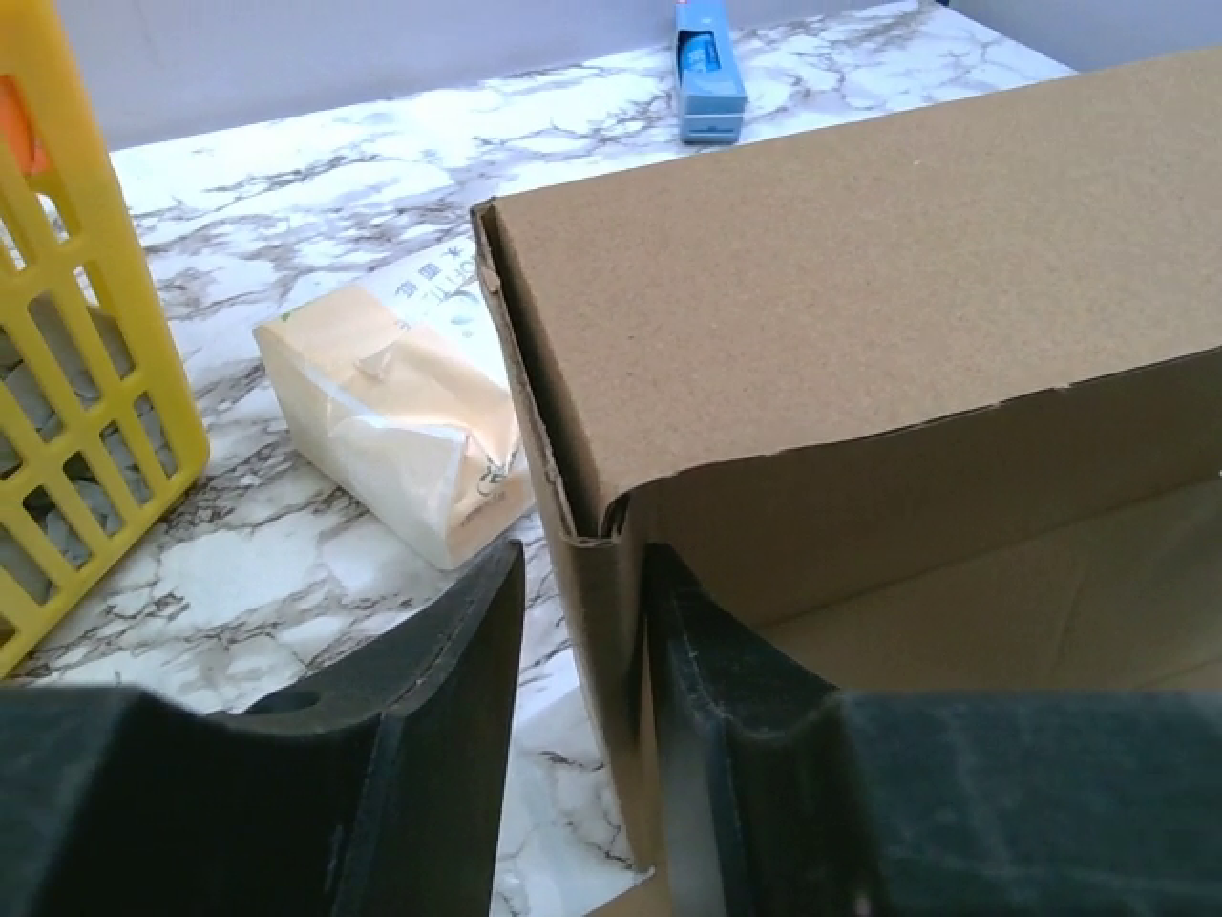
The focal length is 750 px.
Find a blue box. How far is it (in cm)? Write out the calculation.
Position in the image: (707, 67)
Endpoints: (676, 71), (737, 71)
Apparent span = 737 - 676 = 61 px
Real span: about 4.0 cm
Depth = focal length * real span / apparent span = 750 * 4.0 / 61 = 49.2 cm
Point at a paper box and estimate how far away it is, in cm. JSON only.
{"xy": [888, 363], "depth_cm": 10.1}
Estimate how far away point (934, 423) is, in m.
0.096
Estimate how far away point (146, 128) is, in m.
0.469
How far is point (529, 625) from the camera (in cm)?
26.3
